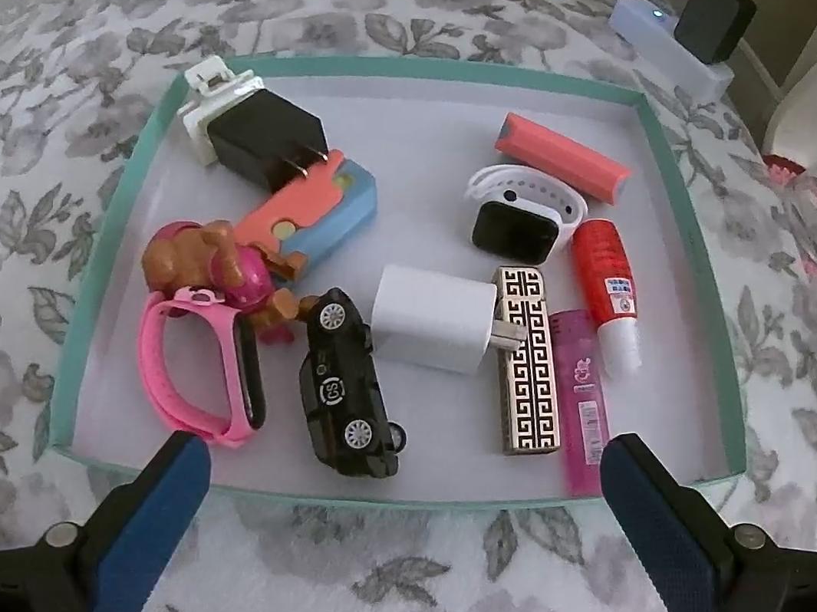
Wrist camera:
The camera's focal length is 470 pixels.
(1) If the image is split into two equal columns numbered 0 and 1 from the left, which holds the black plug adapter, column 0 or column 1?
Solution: Column 0
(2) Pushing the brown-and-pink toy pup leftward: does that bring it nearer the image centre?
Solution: No
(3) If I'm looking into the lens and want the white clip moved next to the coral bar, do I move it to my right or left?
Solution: Left
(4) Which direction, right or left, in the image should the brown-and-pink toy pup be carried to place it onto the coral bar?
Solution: Right
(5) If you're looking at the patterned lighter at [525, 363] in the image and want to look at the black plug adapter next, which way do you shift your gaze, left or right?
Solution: Left
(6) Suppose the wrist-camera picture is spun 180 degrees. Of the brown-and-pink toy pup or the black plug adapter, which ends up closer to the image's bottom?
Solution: The black plug adapter
